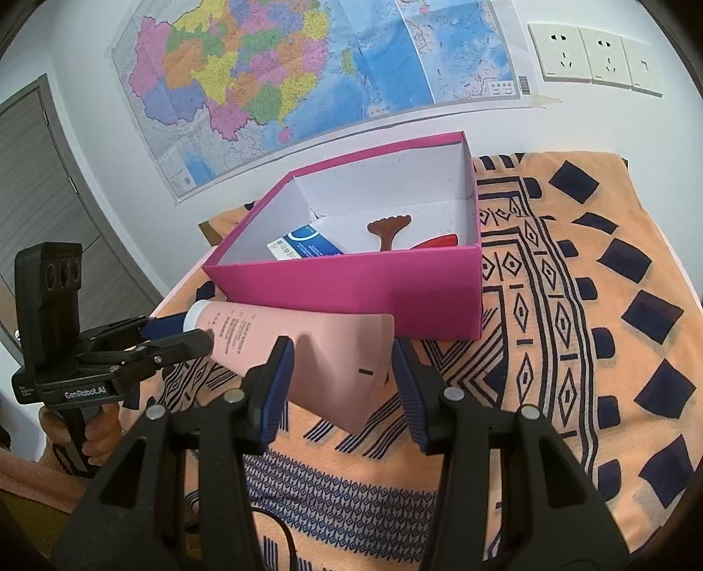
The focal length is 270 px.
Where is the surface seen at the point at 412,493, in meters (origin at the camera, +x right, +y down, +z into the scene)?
(0.048, 0.147, 0.134)

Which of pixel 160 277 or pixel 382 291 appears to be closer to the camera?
pixel 382 291

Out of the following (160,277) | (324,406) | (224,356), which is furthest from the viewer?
(160,277)

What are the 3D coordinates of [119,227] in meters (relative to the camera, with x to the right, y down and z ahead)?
(-1.187, -0.261, 1.074)

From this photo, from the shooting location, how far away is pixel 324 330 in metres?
0.13

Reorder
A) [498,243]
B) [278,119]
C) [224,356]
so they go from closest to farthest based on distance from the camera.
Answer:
[224,356]
[498,243]
[278,119]

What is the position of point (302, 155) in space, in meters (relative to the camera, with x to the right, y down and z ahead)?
(-0.072, -0.226, 0.470)

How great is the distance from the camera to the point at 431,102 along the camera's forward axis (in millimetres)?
320

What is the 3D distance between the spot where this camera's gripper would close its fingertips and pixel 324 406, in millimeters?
29

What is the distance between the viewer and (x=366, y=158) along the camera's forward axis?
371 millimetres

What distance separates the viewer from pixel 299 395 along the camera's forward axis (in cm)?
12.7

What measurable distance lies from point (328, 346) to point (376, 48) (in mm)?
400

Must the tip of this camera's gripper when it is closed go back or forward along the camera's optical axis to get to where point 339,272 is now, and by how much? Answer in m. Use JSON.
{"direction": "forward", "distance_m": 0.076}

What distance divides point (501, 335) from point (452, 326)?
4.8 centimetres

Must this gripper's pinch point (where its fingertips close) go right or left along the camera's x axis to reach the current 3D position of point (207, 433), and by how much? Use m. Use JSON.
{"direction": "left", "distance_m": 0.037}

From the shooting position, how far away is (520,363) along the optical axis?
0.568 feet

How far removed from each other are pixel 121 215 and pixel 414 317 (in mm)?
1475

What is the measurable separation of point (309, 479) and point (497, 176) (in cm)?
41.5

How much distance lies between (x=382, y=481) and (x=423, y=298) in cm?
14.0

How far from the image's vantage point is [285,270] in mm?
227

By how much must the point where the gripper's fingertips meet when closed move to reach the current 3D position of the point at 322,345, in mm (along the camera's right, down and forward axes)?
(-10, -3, 0)

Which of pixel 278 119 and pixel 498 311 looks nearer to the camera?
pixel 498 311

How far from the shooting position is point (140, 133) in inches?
22.77

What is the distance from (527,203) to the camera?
1.001ft

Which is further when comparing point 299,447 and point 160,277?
point 160,277

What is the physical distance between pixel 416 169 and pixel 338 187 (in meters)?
0.13

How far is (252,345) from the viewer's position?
0.15m
